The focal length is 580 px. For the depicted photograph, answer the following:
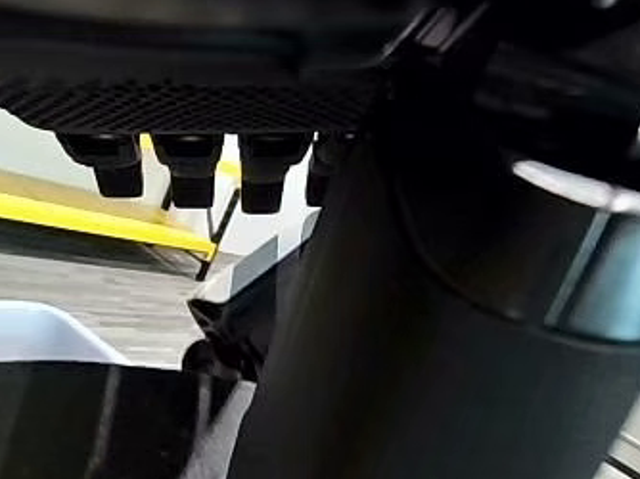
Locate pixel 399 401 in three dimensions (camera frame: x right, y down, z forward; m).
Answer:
(0.009, 0.018, 0.067)

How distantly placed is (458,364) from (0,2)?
58 millimetres

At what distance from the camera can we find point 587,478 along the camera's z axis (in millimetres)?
69

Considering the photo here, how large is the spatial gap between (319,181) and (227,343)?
0.09m

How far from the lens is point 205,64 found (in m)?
0.06

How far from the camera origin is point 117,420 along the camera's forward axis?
12.2 cm

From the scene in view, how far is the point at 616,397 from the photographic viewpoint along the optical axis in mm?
65

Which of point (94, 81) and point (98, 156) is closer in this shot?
point (94, 81)

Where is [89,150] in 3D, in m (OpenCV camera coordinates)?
(-0.053, -0.020, 0.127)

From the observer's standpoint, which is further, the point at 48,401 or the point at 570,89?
the point at 48,401

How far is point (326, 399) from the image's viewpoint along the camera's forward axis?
0.07 metres

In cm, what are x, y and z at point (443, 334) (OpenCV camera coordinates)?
(1.3, 1.0, 6.4)

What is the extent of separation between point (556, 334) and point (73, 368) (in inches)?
4.23

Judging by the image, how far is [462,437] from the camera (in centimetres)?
6.6

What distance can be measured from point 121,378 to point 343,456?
7.7cm

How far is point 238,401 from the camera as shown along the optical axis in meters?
0.14

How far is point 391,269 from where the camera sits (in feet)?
0.21

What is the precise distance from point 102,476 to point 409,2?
102 mm

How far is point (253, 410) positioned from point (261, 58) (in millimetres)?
51

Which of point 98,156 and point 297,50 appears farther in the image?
point 98,156

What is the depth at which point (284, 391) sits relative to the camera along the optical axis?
0.253ft
